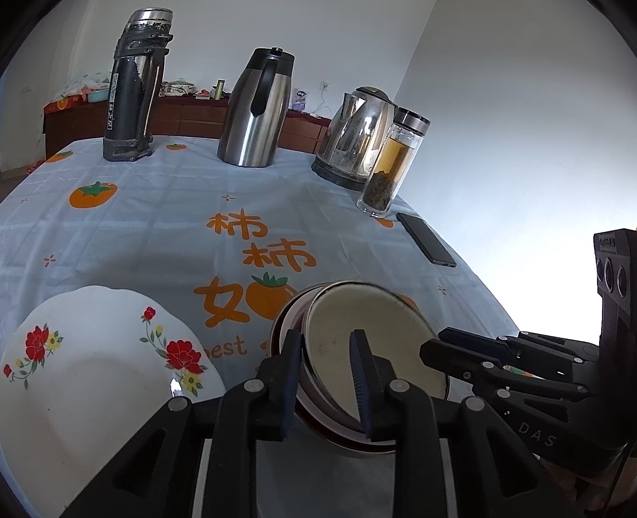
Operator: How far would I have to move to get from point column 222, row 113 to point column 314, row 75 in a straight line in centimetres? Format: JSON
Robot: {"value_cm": 99.8}
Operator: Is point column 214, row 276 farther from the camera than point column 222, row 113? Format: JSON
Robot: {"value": false}
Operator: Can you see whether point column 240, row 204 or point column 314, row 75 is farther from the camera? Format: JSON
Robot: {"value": "point column 314, row 75"}
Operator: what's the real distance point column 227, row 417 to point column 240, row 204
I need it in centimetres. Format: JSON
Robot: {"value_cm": 33.8}
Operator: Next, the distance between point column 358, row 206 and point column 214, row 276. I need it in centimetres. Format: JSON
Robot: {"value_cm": 34.0}
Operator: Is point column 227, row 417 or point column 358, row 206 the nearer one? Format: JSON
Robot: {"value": "point column 227, row 417"}
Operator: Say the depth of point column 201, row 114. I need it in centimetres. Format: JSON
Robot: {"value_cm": 166.6}
